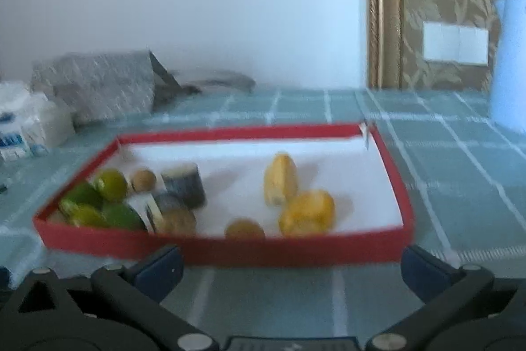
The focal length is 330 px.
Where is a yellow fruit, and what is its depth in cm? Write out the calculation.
Position in the image: (307, 214)
Endpoints: (279, 216), (335, 209)
Span in the image = √((335 - 279)² + (216 - 209)²) = 56 px
True span ≈ 4.3 cm
Distance = focal length × true span / span in the image = 330 × 4.3 / 56 = 25.3 cm
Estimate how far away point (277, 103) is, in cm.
58.6
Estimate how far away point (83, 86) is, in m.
0.531
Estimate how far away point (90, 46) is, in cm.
80.1
